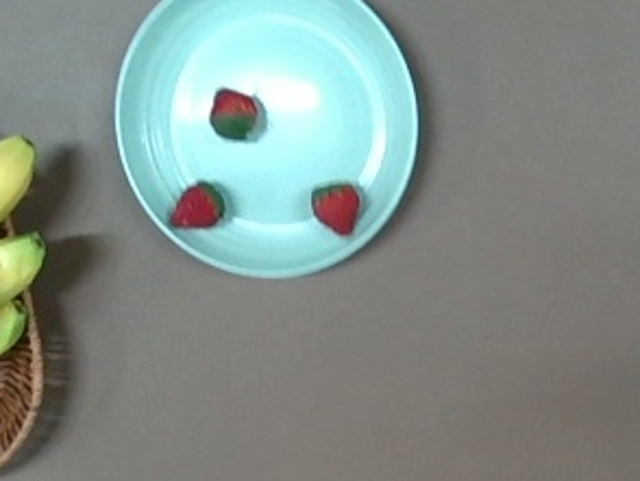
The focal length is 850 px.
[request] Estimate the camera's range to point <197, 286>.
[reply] 24.1 inches.
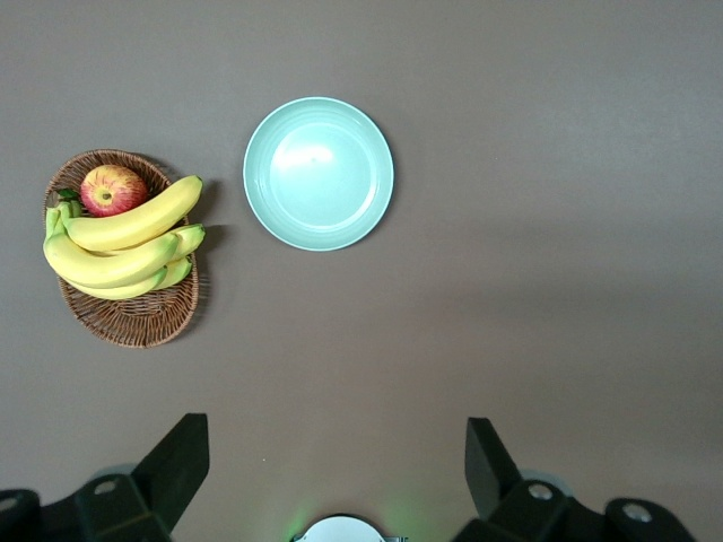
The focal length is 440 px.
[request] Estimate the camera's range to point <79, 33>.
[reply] 22.4 inches.
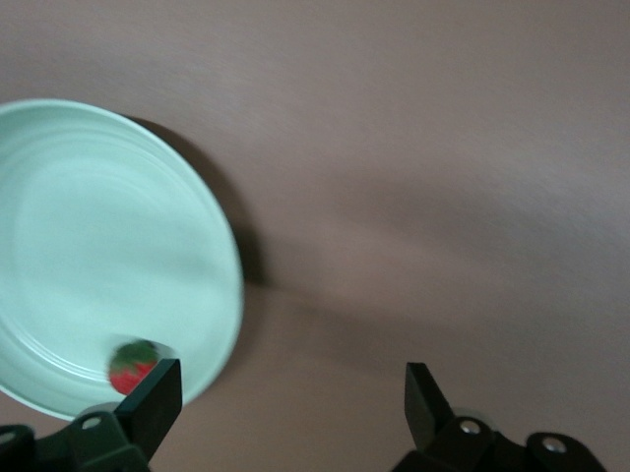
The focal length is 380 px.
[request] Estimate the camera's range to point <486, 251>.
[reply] 8.8 inches.
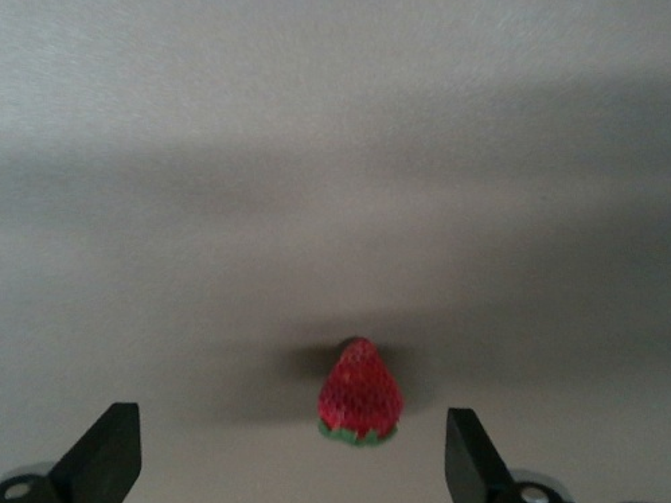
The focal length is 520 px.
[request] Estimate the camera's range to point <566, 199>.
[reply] 7.4 inches.
